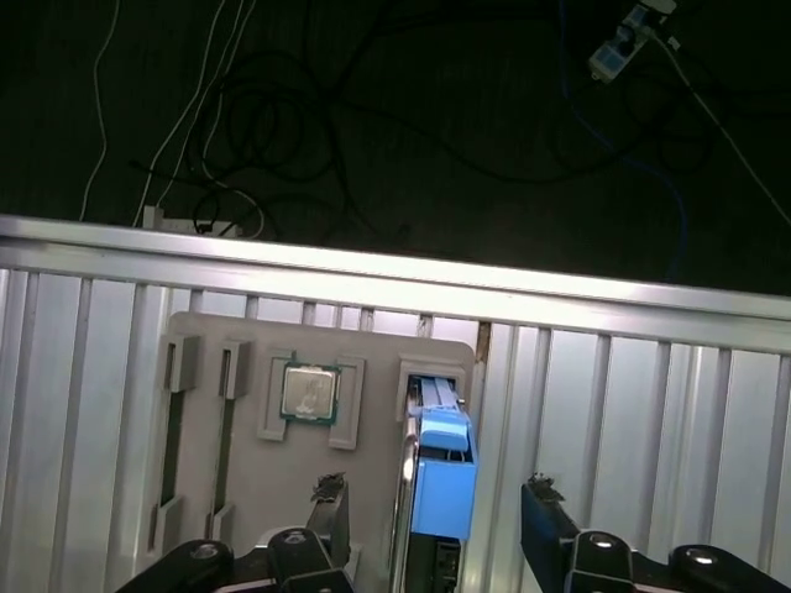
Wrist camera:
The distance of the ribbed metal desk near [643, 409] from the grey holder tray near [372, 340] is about 187 mm.
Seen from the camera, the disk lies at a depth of 172 mm.
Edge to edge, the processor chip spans 35 mm.
